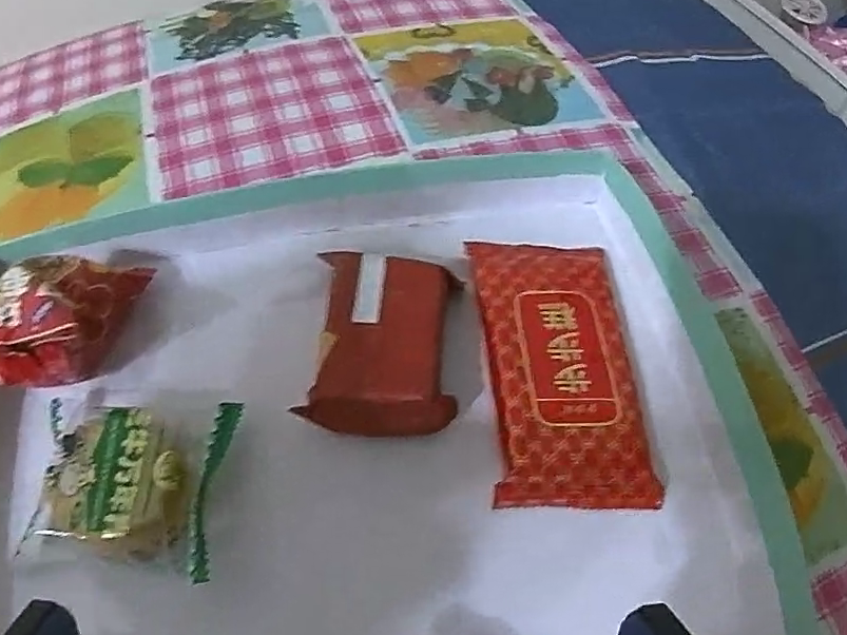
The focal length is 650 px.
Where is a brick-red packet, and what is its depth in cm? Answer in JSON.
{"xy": [384, 353], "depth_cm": 21.7}
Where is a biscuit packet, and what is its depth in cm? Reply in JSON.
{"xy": [120, 485], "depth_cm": 20.5}
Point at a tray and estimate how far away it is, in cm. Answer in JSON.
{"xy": [743, 433], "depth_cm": 19.6}
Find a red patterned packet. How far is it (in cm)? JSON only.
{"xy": [569, 374], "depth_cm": 22.3}
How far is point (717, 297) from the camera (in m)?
0.252
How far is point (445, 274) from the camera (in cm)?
23.2
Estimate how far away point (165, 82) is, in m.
0.345
